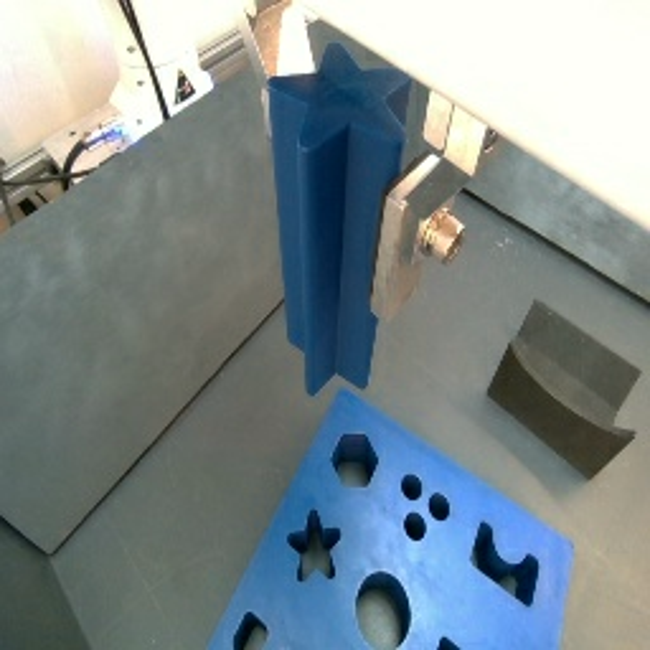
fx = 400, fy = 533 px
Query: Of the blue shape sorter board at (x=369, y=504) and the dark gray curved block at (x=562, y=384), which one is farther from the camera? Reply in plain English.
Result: Between the dark gray curved block at (x=562, y=384) and the blue shape sorter board at (x=369, y=504), the more distant from the lens is the dark gray curved block.
